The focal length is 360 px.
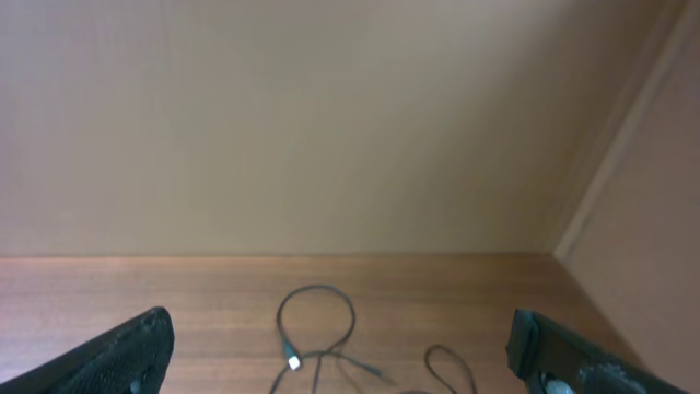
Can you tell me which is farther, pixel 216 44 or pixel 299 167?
pixel 299 167

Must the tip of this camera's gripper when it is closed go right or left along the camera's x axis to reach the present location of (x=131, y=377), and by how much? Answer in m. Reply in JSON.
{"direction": "left", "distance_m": 0.048}

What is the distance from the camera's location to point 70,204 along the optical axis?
2.075 feet

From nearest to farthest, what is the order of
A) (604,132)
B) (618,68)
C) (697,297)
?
1. (697,297)
2. (618,68)
3. (604,132)

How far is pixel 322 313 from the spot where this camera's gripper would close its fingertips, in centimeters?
57.0

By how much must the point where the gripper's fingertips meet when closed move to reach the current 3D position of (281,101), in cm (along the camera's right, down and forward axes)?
(-10.2, -18.4, 46.4)

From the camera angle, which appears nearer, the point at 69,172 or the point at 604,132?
the point at 69,172

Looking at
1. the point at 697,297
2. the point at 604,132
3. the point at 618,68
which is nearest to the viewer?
the point at 697,297

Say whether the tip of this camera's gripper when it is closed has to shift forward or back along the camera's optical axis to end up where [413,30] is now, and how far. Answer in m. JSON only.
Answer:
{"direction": "forward", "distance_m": 0.421}

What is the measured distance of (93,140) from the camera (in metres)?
0.57

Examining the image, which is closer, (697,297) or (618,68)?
(697,297)

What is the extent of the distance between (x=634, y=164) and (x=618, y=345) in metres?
0.32

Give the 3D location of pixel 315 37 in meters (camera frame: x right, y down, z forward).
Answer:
(-0.045, -0.228, 0.511)

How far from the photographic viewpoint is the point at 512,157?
2.136ft

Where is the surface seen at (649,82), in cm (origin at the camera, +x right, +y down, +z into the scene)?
(50.0, -18.7, 58.0)

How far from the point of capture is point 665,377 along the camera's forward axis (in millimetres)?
548

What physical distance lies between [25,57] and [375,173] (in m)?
0.55

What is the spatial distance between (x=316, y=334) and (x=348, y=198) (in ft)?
0.81

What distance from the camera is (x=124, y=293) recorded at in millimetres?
645

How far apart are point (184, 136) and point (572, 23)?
2.066 feet

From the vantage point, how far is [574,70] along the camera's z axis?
1.871 ft

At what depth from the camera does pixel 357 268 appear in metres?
0.73

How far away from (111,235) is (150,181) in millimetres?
161

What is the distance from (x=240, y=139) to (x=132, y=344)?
1.783ft

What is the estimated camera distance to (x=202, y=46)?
0.51m

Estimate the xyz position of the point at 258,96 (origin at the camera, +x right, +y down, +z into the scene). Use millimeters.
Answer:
(-137, -154, 551)

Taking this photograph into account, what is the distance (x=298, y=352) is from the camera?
1.858 ft
